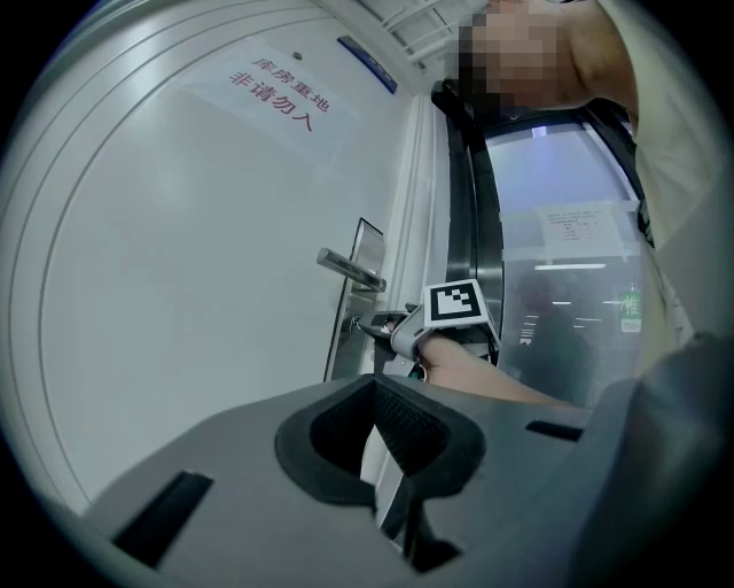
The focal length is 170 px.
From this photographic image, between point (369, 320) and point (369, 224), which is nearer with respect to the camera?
point (369, 320)

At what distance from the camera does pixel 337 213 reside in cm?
29.3

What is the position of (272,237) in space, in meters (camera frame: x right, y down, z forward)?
(-0.133, -0.077, 0.217)

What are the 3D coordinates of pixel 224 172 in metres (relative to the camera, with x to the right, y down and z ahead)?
(-0.190, -0.158, 0.161)

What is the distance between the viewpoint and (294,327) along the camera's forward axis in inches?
9.40

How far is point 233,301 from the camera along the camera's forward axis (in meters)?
0.18

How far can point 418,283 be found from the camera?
1.288 feet

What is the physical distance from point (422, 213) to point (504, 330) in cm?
48.8

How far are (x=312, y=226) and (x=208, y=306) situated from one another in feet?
0.61

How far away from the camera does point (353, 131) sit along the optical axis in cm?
31.4

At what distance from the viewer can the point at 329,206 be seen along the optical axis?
0.923 ft

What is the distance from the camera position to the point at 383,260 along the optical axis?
0.37m

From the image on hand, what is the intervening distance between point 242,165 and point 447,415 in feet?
1.08

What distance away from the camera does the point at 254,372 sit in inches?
7.68

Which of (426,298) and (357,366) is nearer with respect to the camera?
(426,298)

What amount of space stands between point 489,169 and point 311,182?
93.0 cm

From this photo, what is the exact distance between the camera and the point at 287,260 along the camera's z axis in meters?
0.23

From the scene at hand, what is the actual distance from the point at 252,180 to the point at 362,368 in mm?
361

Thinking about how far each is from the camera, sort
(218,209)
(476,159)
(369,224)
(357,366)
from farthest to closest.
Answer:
(476,159) > (369,224) > (357,366) > (218,209)

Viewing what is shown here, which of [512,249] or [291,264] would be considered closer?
[291,264]

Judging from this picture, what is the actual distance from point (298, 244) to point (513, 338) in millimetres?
693

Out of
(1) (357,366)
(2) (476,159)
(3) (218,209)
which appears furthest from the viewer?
(2) (476,159)

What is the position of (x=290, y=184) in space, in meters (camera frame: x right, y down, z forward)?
(-0.121, -0.168, 0.230)
